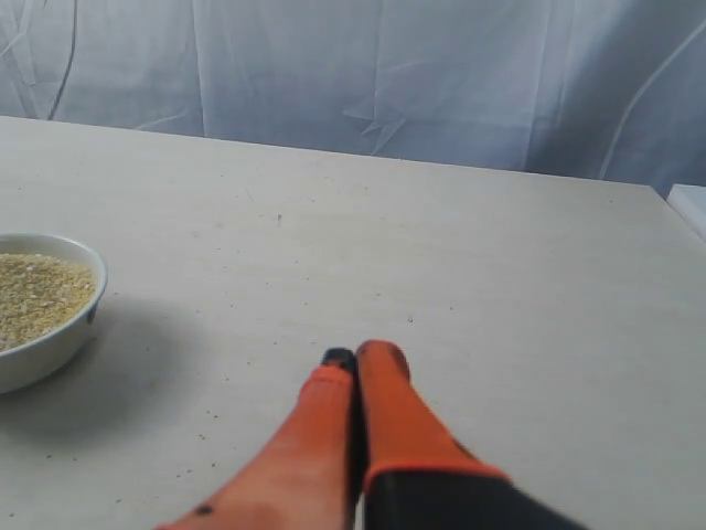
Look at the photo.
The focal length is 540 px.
Q1. Point to a bowl, then give the depth in inches.
A1. 46,309, 13.4 inches

Q2. Which one is more distant from the lens: the spot at 588,109 or the spot at 273,193?
A2. the spot at 588,109

Q3. The spot at 357,27 or the spot at 203,324, which one's closer?
A3. the spot at 203,324

